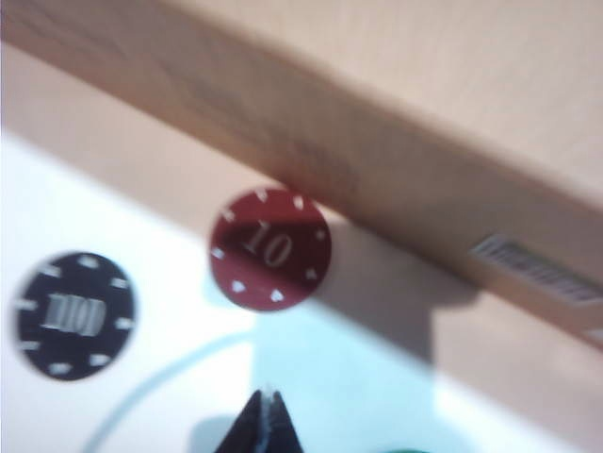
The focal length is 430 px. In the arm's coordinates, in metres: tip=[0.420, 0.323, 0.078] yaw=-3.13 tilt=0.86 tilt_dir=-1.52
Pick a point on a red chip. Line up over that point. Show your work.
Red chip: pixel (270, 247)
Where the gripper would land: (281, 385)
Gap right in the image ≈ -0.005 m
Gap up in the image ≈ 0.039 m
Image right, in the arm's axes = (cos(yaw), sin(yaw)) = (cos(-3.13), sin(-3.13)) = (-1.000, -0.012)
Image up, in the arm's axes = (-sin(yaw), cos(yaw)) = (0.012, -1.000)
Move = gap right × image right + gap up × image up = -0.005 × (-1.000, -0.012) + 0.039 × (0.012, -1.000) = (0.005, -0.039) m
New position = tip + move = (0.420, 0.323) + (0.005, -0.039) = (0.425, 0.284) m
Distance to move = √(0.005² + (-0.039)²) = 0.039 m
Lined up before moving (within 0.02 m)? 0.039 ≥ 0.02, so no
